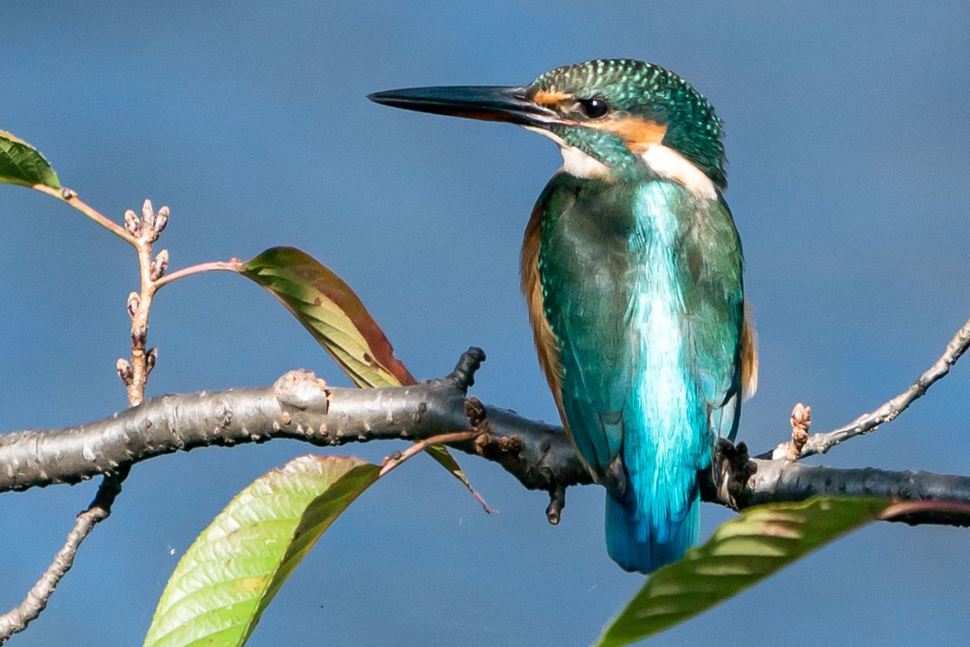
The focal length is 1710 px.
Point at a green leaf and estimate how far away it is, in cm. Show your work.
Location: (339, 327)
Endpoints: (269, 249), (488, 509)
Span in pixels = √((488 - 269)² + (509 - 249)²) = 340 px
Actual span ≈ 7.9 cm
Depth = focal length × actual span / span in pixels = 1710 × 7.9 / 340 = 39.7 cm
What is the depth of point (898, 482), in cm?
36.6
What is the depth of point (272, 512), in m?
0.347
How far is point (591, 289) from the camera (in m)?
0.464
